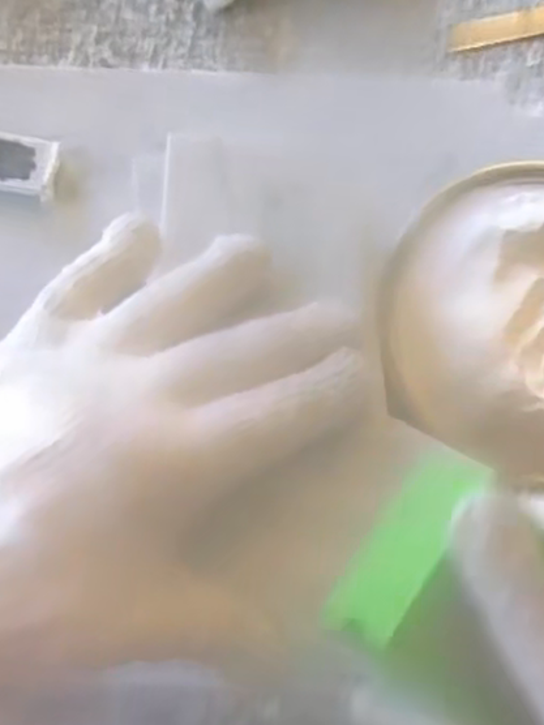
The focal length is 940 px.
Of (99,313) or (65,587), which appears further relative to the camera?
(99,313)

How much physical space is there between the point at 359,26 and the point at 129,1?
131mm

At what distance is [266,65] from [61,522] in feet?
1.060

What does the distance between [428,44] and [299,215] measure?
203 mm

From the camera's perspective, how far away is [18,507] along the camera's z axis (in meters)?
0.265

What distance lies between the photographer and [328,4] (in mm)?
510

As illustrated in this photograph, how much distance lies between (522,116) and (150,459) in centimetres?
31.9

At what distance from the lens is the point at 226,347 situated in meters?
0.307

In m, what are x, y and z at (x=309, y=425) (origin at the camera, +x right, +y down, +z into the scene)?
(0.012, 0.020, 0.299)

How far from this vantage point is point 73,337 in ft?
1.000

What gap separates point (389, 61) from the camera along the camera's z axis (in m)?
0.501

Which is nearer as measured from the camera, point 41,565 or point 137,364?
point 41,565

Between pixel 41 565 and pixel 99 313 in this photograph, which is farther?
pixel 99 313

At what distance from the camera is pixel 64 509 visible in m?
0.266

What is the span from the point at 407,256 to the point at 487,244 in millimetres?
36

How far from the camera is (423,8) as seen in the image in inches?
19.91

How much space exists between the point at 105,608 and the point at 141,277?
0.364 ft

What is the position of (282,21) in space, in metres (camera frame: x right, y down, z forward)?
(0.006, -0.191, 0.511)

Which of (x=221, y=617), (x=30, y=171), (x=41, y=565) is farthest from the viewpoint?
(x=30, y=171)

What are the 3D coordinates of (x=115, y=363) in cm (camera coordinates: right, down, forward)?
(-4.9, 0.0, 29.6)

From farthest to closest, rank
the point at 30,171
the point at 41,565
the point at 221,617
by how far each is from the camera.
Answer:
1. the point at 30,171
2. the point at 221,617
3. the point at 41,565

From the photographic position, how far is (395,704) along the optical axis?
27.9 cm

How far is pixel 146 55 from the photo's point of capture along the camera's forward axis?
1.662ft
